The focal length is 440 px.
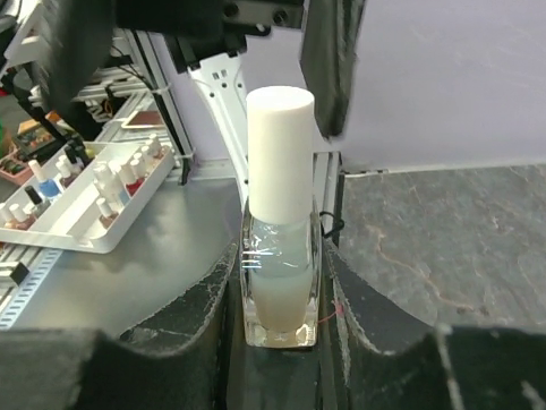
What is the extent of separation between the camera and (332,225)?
0.690 meters

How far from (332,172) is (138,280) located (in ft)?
1.213

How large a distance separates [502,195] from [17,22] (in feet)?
2.313

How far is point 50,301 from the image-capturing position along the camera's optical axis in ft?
2.286

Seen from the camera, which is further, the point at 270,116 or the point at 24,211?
the point at 24,211

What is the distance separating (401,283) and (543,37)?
1.393 ft

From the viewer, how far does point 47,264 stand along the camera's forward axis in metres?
0.766

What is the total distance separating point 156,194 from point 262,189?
2.572ft

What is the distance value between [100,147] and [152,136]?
0.459ft

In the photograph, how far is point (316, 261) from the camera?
0.365 ft

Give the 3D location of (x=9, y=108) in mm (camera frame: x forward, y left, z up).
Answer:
(3406, 2009, 742)

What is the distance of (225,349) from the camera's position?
0.114 m

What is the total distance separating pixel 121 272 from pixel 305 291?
65.5cm

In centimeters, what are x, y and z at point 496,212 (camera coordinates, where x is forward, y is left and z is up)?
(64.0, -33.0, -1.1)

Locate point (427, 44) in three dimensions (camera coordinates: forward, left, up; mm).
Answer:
(667, -240, 249)

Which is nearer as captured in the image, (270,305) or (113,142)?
(270,305)

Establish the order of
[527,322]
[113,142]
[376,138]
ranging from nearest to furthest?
[527,322], [376,138], [113,142]

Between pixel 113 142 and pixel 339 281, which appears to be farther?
pixel 113 142

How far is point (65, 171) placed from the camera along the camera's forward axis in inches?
34.87

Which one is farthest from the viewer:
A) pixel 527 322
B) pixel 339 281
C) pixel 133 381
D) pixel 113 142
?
pixel 113 142

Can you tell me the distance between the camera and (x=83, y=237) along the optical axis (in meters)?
0.773

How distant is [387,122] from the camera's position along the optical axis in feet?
2.530

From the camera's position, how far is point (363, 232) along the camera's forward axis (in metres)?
0.667
